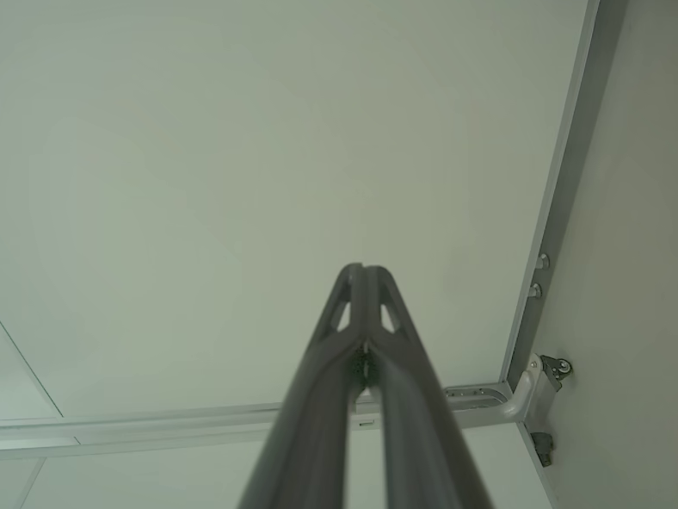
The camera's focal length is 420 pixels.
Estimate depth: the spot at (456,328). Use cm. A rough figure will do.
100 cm
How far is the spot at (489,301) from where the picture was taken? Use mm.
960 mm
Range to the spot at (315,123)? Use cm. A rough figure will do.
72 cm
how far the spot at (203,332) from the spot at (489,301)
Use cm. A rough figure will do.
65 cm
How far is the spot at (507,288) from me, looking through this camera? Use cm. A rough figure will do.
94 cm
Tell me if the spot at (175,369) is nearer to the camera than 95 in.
Yes
